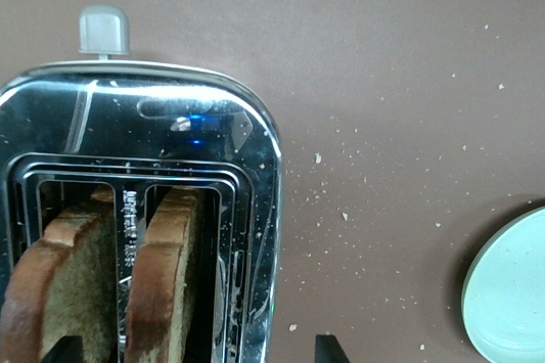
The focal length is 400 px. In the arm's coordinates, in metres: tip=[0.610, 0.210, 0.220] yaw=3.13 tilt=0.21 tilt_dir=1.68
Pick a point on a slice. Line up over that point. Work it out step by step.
Slice: at (162, 297)
Going straight down, the gripper lands at: (203, 278)
Gap right in the image: about -0.015 m
Gap up in the image: about 0.021 m (measured in the arm's xy plane; from this camera angle, the point appears below the landing spot)
Image right, in the arm's axes = (cos(yaw), sin(yaw)) = (cos(3.13), sin(3.13)) = (-1.000, 0.012)
Image up, in the arm's axes = (-sin(yaw), cos(yaw)) = (-0.012, -1.000)
Move = gap right * image right + gap up * image up = -0.015 * (-1.000, 0.012) + 0.021 * (-0.012, -1.000) = (0.015, -0.021) m
Target = tip + move = (0.610, 0.210) + (0.015, -0.021) = (0.625, 0.189) m
Length of the move = sqrt(0.015^2 + (-0.021)^2) = 0.026 m
Lined up to begin with (within 0.02 m)? 0.026 >= 0.02, so no
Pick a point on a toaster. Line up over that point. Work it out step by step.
Toaster: at (136, 128)
Going straight down, the gripper lands at: (203, 278)
Gap right in the image: about -0.028 m
Gap up in the image: about 0.084 m
Image right, in the arm's axes = (cos(yaw), sin(yaw)) = (cos(3.13), sin(3.13)) = (-1.000, 0.012)
Image up, in the arm's axes = (-sin(yaw), cos(yaw)) = (-0.012, -1.000)
Move = gap right * image right + gap up * image up = -0.028 * (-1.000, 0.012) + 0.084 * (-0.012, -1.000) = (0.027, -0.084) m
Target = tip + move = (0.610, 0.210) + (0.027, -0.084) = (0.637, 0.126) m
Length of the move = sqrt(0.027^2 + (-0.084)^2) = 0.088 m
Lined up to begin with (within 0.02 m)? 0.088 >= 0.02, so no
